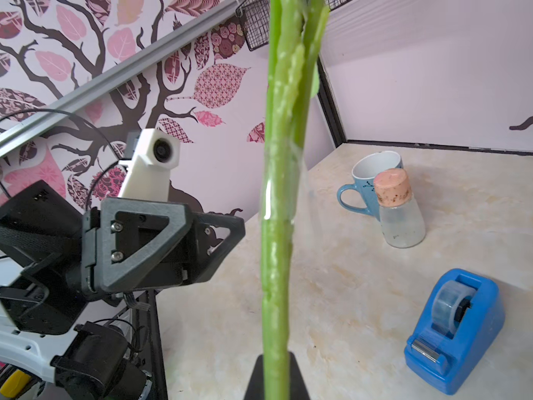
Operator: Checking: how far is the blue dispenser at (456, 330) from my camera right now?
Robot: approx. 27.2 cm
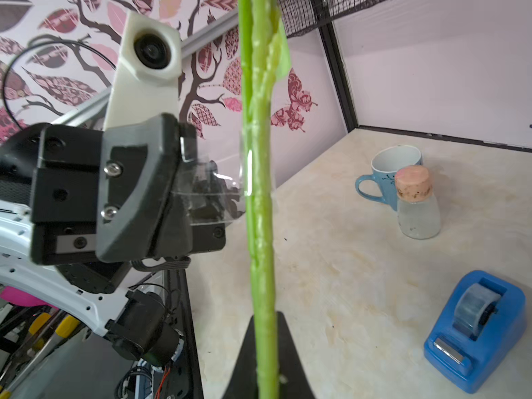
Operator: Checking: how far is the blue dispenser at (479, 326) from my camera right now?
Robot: approx. 25.4 cm
